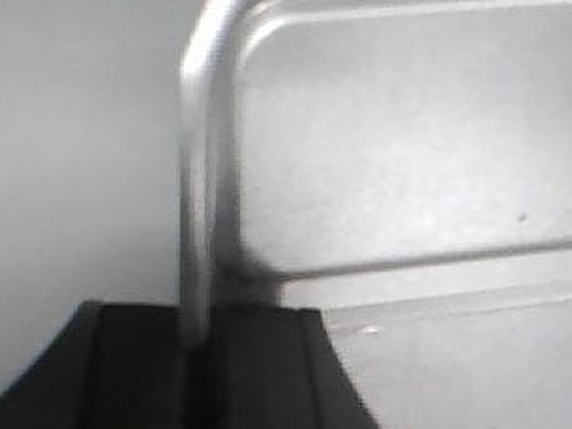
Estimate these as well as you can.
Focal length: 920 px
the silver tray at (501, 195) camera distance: 142 mm
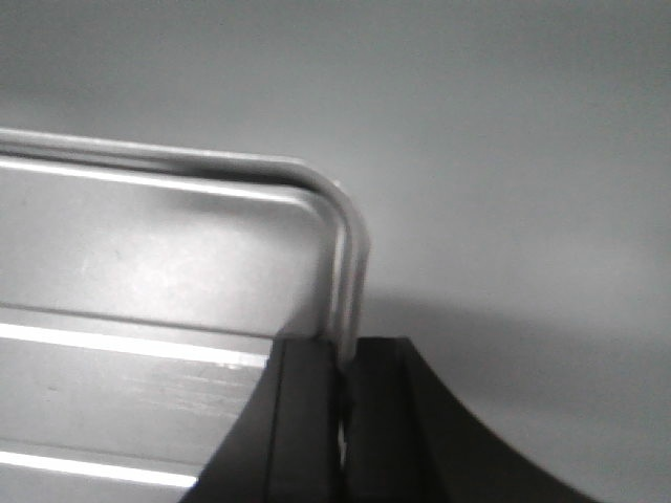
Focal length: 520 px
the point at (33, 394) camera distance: 133 mm
